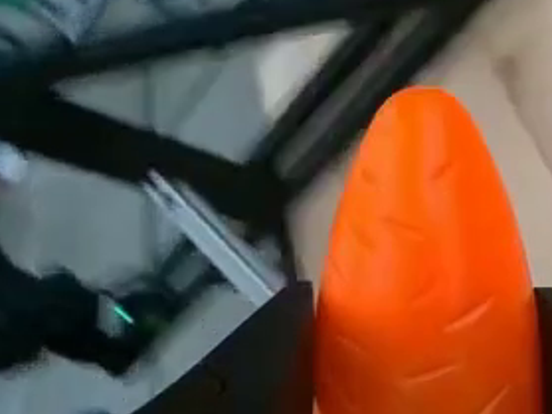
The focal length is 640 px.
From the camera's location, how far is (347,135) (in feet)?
1.49

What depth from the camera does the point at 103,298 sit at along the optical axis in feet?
2.06

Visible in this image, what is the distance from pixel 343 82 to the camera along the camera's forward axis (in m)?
0.46

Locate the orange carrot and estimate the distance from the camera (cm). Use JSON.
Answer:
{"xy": [428, 310], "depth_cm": 9.0}

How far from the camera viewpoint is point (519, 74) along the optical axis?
34.4 cm

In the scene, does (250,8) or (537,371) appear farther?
(250,8)

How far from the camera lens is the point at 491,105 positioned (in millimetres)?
355

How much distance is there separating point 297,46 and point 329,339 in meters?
0.46

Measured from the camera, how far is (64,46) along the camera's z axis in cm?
38.2

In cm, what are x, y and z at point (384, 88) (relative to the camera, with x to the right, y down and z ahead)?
(7.5, -8.0, 42.9)

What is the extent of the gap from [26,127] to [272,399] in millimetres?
372

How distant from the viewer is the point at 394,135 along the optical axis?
101 millimetres

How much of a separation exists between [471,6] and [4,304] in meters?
0.44

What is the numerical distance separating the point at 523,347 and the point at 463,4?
0.34m

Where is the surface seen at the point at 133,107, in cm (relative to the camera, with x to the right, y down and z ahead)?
(-9.7, -6.9, 46.6)

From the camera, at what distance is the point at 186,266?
23.13 inches

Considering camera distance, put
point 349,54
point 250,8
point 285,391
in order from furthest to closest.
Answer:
point 349,54 > point 250,8 > point 285,391
